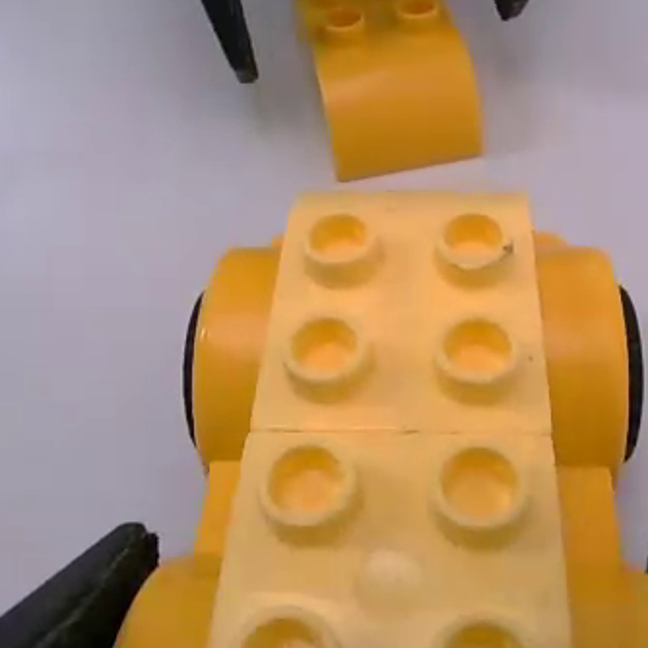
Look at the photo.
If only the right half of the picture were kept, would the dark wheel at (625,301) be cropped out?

No

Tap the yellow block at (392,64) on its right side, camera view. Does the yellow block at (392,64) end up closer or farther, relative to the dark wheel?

Farther

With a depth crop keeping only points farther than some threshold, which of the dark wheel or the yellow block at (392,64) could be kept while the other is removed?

The yellow block

